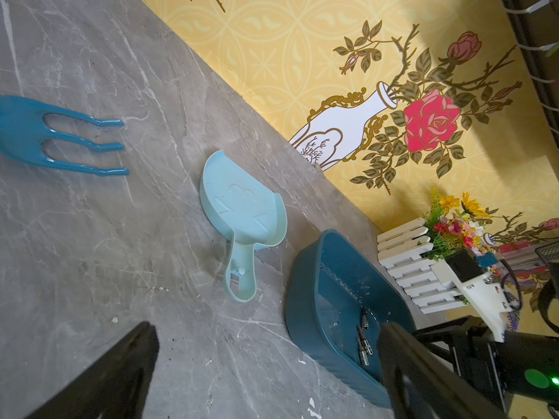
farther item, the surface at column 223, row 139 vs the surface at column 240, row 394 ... the surface at column 223, row 139
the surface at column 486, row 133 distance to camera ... 52 centimetres
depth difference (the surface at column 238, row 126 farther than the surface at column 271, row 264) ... 9 centimetres
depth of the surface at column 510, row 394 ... 27 centimetres
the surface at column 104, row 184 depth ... 22 centimetres
